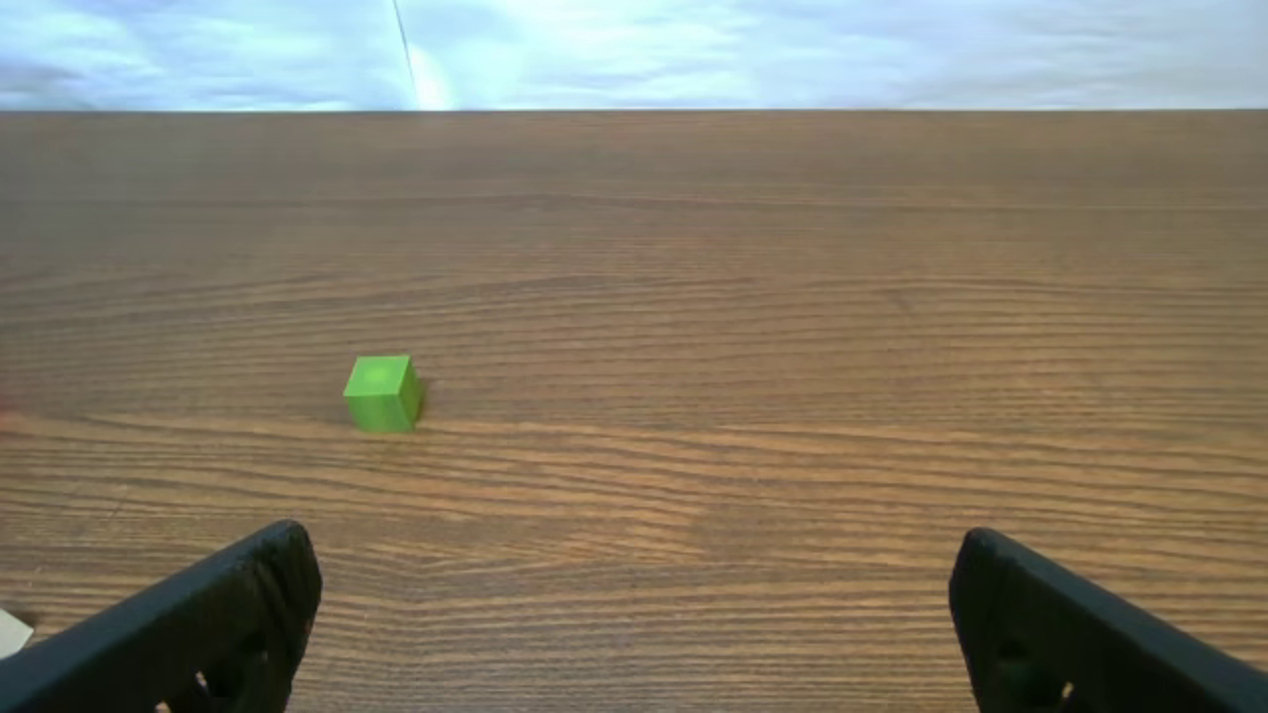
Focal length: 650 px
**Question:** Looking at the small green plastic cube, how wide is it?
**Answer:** ~0.035 m.

